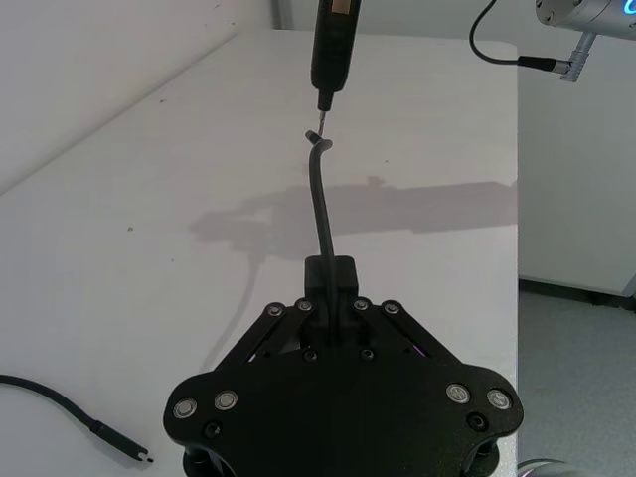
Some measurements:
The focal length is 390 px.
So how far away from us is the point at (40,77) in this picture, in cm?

44.4

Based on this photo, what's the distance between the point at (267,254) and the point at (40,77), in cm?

35.9

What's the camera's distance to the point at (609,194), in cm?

101.8

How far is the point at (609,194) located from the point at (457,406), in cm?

118.5

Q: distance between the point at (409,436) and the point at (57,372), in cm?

26.6

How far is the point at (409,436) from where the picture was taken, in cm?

9.1

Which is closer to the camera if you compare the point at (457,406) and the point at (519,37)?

point at (457,406)

